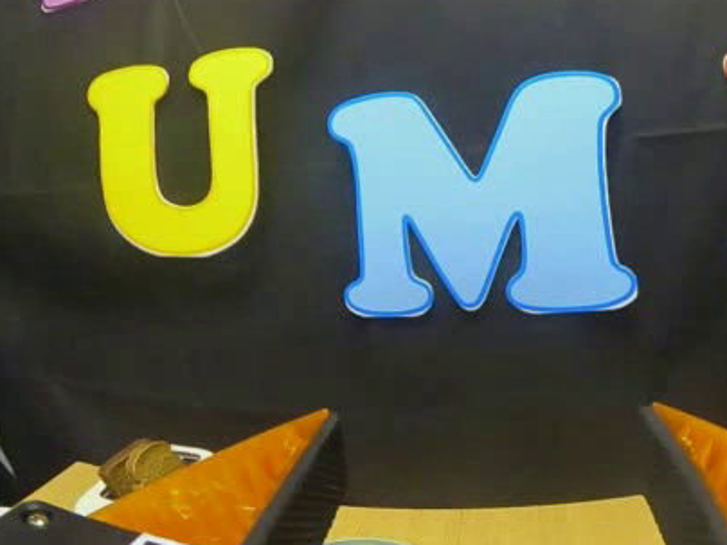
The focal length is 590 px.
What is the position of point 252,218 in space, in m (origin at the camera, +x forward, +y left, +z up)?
(0.707, 0.139, 0.072)

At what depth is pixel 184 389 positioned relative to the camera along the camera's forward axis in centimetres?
79.3

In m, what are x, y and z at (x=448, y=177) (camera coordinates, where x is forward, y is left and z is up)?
(0.620, -0.094, 0.119)

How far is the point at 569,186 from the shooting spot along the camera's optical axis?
578mm

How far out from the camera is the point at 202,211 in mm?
724

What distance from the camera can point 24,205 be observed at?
2.783 ft

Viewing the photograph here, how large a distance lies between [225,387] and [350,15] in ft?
1.88

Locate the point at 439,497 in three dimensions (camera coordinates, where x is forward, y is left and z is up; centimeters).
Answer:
(71.2, -8.5, -34.4)

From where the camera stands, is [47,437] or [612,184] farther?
[47,437]

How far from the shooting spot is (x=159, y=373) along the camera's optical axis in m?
0.80

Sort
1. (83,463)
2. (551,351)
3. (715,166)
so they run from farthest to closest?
(83,463) > (551,351) > (715,166)

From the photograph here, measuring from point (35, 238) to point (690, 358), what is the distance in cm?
96.8

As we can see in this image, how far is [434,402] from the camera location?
0.68 m

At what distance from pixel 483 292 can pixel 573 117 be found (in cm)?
24.1

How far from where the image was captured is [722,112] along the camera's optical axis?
51.6cm

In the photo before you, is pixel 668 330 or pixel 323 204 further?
pixel 323 204

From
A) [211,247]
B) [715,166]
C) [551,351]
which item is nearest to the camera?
[715,166]

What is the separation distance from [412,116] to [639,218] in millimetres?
286

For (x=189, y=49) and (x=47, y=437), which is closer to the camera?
(x=189, y=49)

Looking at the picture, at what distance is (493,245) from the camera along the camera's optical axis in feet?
2.02

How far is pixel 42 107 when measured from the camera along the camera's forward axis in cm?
80.8

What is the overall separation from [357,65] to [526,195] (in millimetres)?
264

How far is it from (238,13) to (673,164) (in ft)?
1.91
